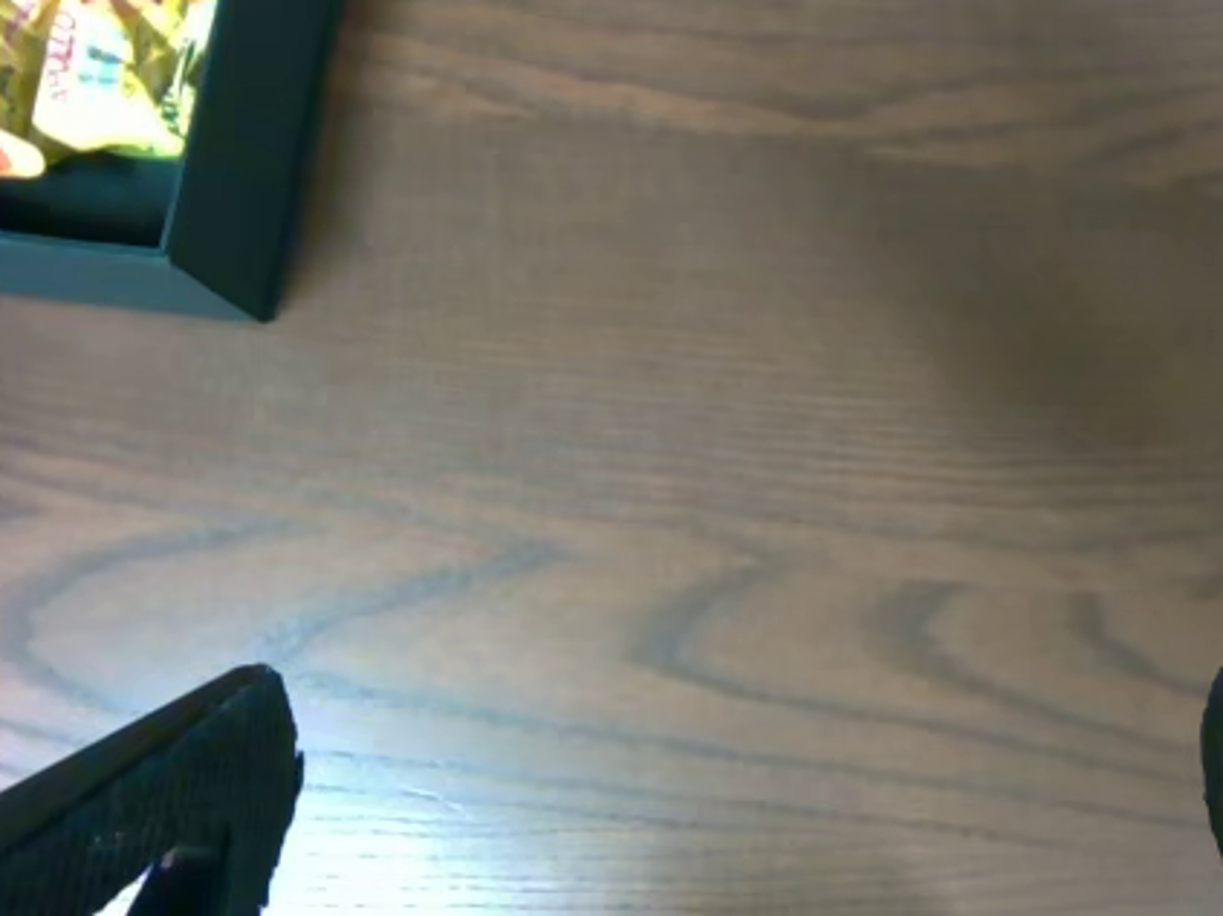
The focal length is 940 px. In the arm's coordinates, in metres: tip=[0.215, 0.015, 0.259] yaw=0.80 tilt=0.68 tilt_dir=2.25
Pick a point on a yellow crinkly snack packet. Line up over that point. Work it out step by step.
Yellow crinkly snack packet: pixel (111, 67)
Where the gripper would land: (670, 657)
Gap right in the image ≈ -0.211 m
Gap up in the image ≈ 0.210 m
Image right, in the arm's axes = (cos(yaw), sin(yaw)) = (cos(0.80), sin(0.80)) = (0.697, 0.717)
Image up, in the arm's axes = (-sin(yaw), cos(yaw)) = (-0.717, 0.697)
Move = gap right × image right + gap up × image up = -0.211 × (0.697, 0.717) + 0.210 × (-0.717, 0.697) = (-0.298, -0.005) m
New position = tip + move = (0.215, 0.015) + (-0.298, -0.005) = (-0.083, 0.010) m
Length of the move = √((-0.298)² + (-0.005)²) = 0.298 m
Lined up before moving (within 0.02 m)? 0.298 ≥ 0.02, so no
